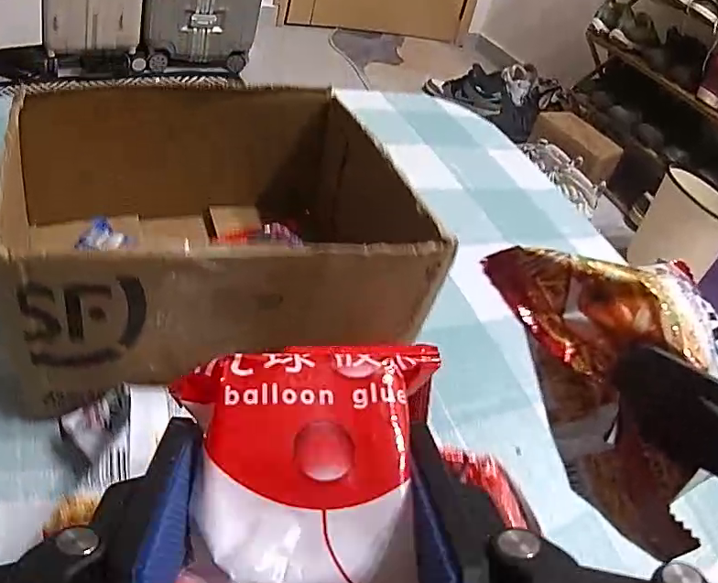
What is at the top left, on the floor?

Suitcases

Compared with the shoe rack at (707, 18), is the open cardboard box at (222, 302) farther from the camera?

no

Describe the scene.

A gripper holds a shiny packet over a table with a checked cloth, next to an open carton with a few items inside. More packets lie around it, and another dark gripper part is at the right. Behind the table are suitcases, a door and footwear on the floor and on shelves.

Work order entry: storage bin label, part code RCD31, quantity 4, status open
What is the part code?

RCD31

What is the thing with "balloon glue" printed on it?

It is a red and white plastic packet.

